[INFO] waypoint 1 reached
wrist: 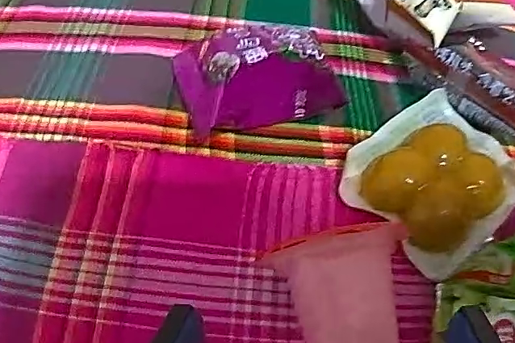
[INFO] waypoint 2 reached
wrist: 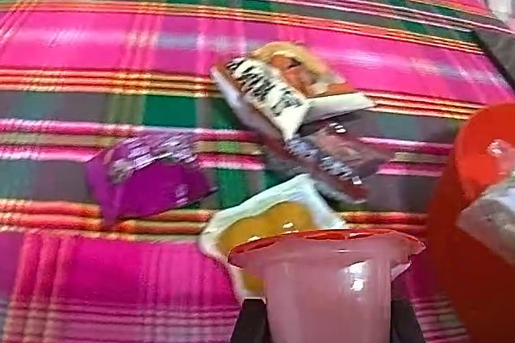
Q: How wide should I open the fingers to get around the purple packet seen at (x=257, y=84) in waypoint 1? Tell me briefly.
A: Around 1.7 in across.
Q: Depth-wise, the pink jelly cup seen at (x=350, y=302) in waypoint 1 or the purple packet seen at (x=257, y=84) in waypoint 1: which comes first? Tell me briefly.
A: I'd say the pink jelly cup.
